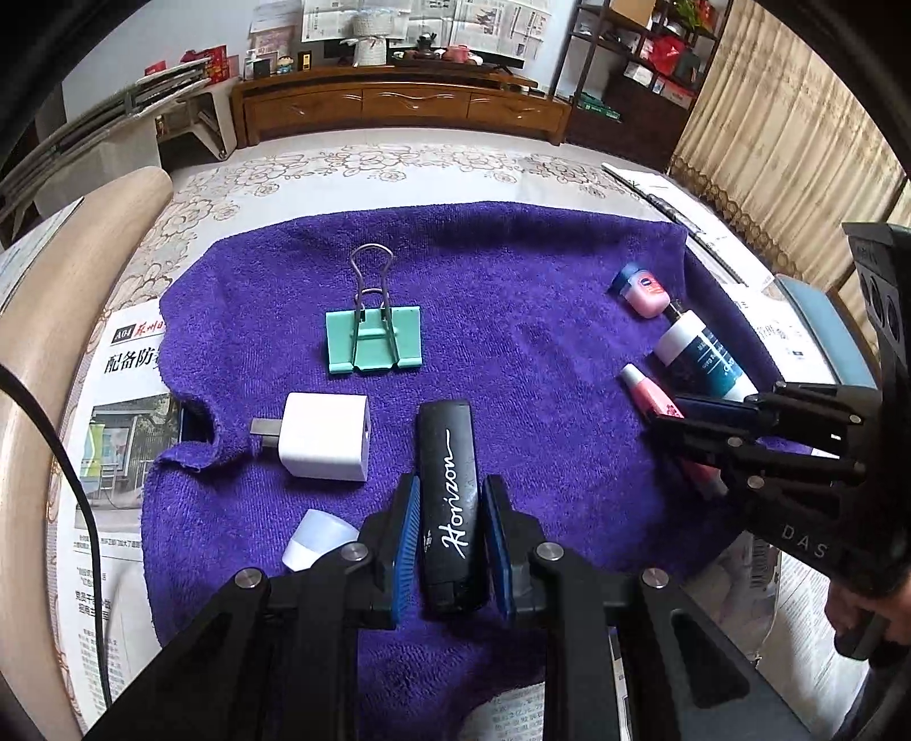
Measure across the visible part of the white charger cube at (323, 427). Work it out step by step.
Real size ≈ 2.9 cm
Endpoints: (321, 479), (326, 393)
Size in pixels = sqrt((326 - 321)^2 + (479 - 393)^2) = 86 px
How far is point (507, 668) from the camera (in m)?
0.089
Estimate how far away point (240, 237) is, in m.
0.142
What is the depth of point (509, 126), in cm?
149.2
